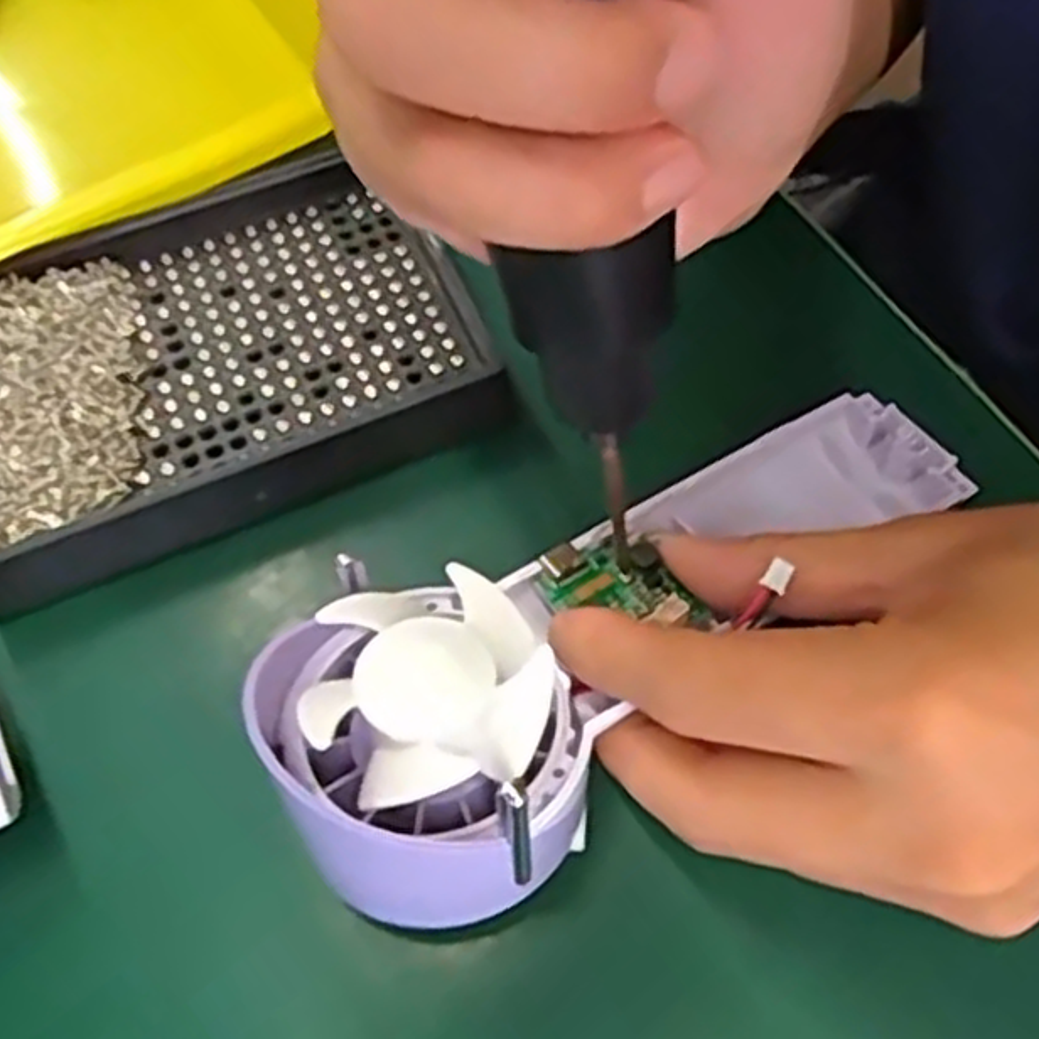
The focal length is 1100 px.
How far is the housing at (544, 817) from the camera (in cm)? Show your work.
Opposite edges: (327, 886), (876, 395)
Actual size: about 16.8 cm
Apparent size = sqrt((876 - 327)^2 + (886 - 395)^2) = 737 px
Depth = focal length * actual size / apparent size = 1100 * 16.8 / 737 = 25.1 cm
